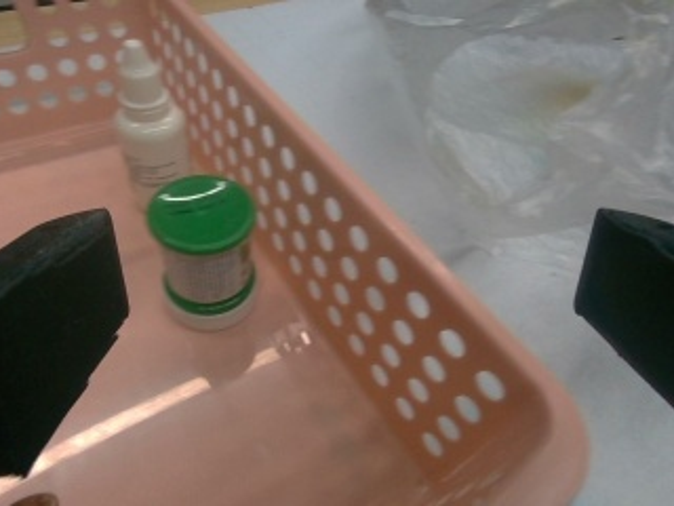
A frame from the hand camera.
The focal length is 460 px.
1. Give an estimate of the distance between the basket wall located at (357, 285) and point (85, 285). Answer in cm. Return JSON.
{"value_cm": 10.3}
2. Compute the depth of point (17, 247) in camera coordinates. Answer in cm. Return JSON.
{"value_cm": 6.7}
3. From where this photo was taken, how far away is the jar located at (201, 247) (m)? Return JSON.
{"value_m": 0.157}
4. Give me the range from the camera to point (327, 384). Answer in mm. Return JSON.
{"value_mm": 188}
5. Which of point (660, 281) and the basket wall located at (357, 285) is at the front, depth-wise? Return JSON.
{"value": "point (660, 281)"}
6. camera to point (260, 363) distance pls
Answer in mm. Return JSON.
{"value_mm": 190}
